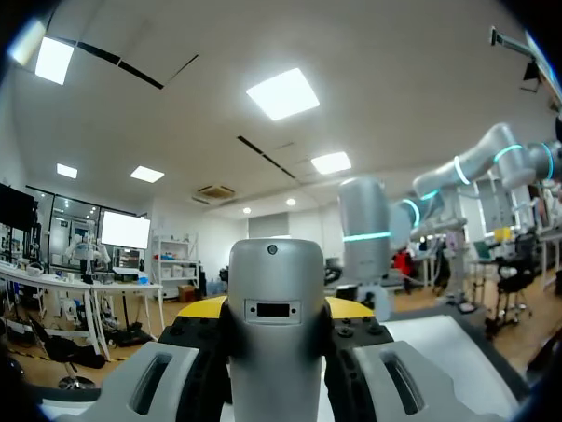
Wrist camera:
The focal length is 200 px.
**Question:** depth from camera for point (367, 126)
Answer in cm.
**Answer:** about 239.5 cm

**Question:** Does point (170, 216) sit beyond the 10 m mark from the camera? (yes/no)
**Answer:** no

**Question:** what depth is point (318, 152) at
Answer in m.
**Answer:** about 3.109 m

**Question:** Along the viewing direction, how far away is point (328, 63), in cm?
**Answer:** about 147.4 cm

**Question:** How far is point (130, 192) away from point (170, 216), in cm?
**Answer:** about 123.8 cm

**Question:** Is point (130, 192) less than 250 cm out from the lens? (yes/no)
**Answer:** no

